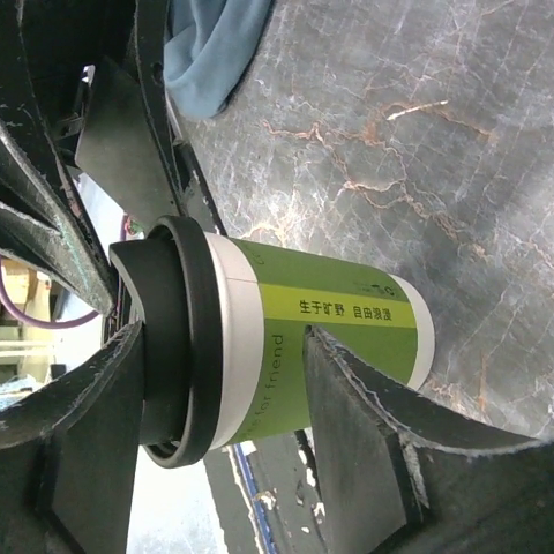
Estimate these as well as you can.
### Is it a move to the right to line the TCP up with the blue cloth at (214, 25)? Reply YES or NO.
NO.

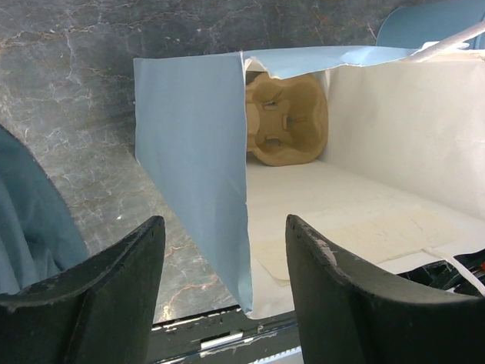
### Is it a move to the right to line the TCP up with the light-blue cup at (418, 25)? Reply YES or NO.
YES.

